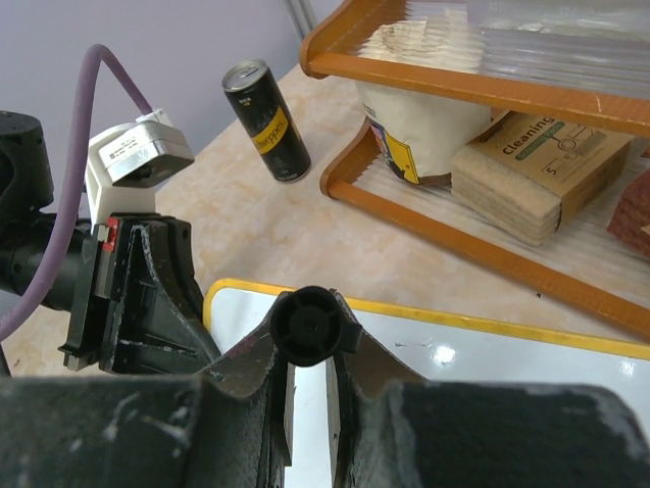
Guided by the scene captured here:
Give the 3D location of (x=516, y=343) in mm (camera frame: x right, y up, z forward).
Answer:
(86, -45, 178)

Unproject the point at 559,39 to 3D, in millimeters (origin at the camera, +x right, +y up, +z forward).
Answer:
(165, 144, 279)

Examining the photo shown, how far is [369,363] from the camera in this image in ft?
0.29

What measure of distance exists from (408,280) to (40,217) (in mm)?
301

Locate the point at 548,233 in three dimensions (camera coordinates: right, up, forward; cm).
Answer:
(18.6, 0.9, 33.0)

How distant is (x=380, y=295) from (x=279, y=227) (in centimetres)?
16.6

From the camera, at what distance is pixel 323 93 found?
628mm

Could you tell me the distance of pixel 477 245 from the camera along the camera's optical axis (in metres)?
0.36

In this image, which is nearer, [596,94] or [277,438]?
[277,438]

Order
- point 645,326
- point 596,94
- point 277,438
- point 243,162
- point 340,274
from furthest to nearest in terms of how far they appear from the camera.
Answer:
point 243,162 → point 340,274 → point 645,326 → point 596,94 → point 277,438

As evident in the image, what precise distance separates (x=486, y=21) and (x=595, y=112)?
134mm

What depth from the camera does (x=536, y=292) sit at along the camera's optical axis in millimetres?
337

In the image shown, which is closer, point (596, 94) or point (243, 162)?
point (596, 94)

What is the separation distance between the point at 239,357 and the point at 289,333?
0.01 m

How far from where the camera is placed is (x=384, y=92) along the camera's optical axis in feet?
1.14

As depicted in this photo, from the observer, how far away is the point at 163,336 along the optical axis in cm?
25.1

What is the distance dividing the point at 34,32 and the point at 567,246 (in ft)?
2.12

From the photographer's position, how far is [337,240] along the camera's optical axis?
0.45 m

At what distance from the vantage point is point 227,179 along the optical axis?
58.3cm

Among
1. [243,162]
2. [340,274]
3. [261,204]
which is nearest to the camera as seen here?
[340,274]

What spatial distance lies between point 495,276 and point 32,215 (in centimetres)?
36.1

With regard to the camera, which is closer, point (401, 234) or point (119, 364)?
point (119, 364)

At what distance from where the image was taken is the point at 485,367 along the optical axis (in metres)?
0.18
